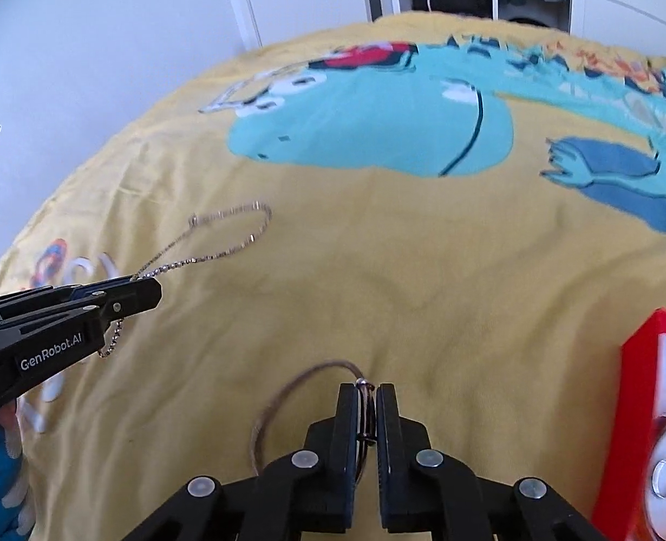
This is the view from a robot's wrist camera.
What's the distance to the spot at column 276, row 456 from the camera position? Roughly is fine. From where the picture was taken, the spot at column 276, row 456 is about 14 centimetres away.
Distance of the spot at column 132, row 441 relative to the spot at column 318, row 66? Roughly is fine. The distance of the spot at column 318, row 66 from the spot at column 132, row 441 is about 58 centimetres.
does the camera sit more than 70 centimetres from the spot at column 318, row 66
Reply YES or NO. NO
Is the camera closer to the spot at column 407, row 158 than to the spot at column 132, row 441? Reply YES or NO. NO
